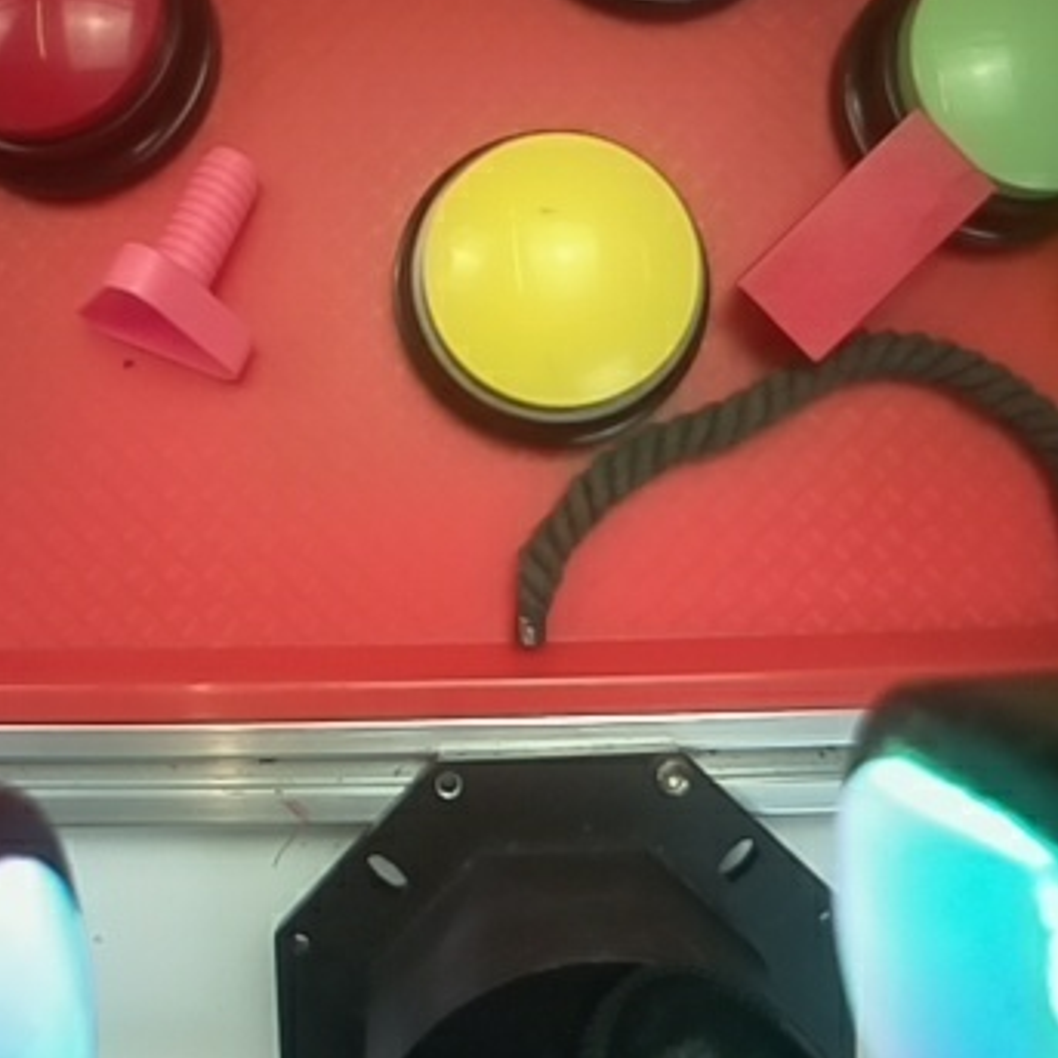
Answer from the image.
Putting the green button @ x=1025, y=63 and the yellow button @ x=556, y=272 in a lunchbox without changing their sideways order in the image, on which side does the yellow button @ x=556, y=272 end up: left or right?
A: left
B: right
A

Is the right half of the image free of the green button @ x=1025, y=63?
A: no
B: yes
A

